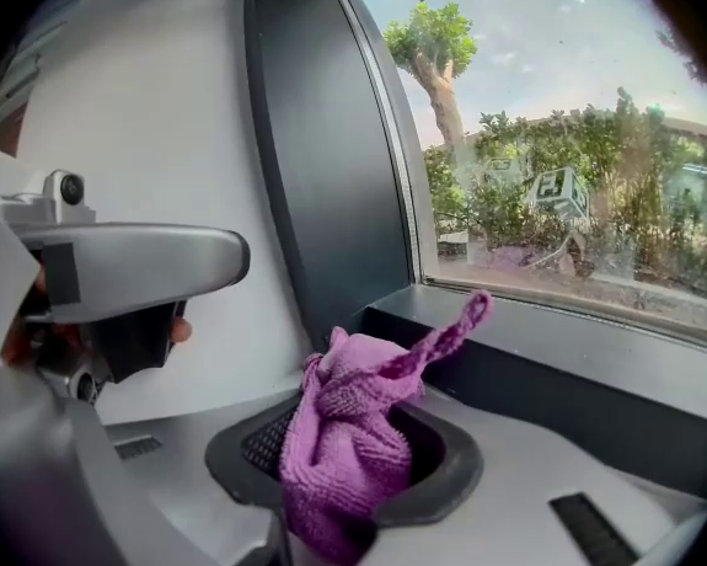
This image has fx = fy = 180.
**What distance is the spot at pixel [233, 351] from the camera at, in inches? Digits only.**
5.5

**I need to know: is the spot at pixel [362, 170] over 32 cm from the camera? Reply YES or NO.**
NO

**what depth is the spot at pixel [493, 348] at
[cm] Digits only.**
8.2

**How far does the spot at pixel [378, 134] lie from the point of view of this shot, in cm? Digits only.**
14.6

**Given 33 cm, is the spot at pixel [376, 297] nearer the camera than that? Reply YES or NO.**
YES

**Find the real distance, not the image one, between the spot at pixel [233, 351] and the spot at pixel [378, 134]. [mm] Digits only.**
234

